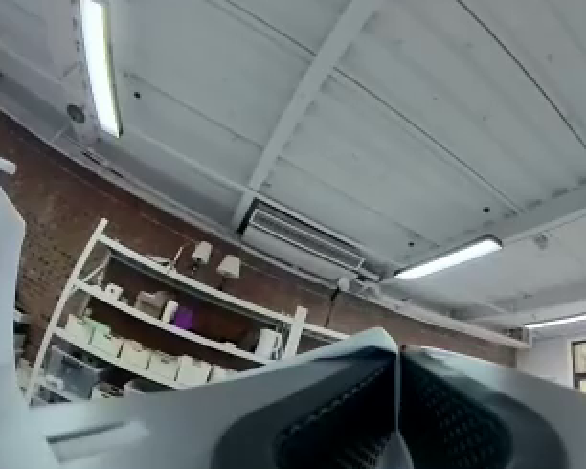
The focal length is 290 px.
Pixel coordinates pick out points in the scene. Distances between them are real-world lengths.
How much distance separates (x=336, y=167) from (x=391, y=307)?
2.503 metres

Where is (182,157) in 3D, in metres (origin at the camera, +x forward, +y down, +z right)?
(2.575, -0.638, -0.974)

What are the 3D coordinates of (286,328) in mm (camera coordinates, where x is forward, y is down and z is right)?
(3149, 996, -100)

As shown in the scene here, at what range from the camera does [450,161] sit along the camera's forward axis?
176.0cm

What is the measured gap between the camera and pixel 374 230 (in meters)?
2.926

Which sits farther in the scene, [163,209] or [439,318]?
[439,318]

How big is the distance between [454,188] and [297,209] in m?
1.630

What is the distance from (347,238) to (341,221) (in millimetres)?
196

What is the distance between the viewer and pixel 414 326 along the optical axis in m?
4.155

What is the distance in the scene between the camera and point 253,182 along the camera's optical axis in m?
2.581

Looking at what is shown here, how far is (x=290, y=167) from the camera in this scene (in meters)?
2.528

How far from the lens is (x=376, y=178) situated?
2.239m

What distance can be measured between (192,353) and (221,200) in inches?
67.15

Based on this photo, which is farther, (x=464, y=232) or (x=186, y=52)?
(x=464, y=232)

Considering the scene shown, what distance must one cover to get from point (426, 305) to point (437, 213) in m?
2.646

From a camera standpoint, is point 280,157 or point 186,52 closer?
point 186,52

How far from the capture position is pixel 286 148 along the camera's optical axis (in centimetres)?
233.1

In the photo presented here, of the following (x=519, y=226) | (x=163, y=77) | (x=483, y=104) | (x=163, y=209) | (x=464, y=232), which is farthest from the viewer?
(x=163, y=209)

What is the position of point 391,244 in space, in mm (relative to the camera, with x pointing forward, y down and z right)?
(3052, 115, 1060)

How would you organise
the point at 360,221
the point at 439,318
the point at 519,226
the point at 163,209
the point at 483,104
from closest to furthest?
1. the point at 483,104
2. the point at 519,226
3. the point at 360,221
4. the point at 163,209
5. the point at 439,318

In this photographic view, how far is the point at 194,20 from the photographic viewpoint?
5.291 ft

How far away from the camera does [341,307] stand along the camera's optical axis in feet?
12.810

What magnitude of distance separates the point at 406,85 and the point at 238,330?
9.809 feet
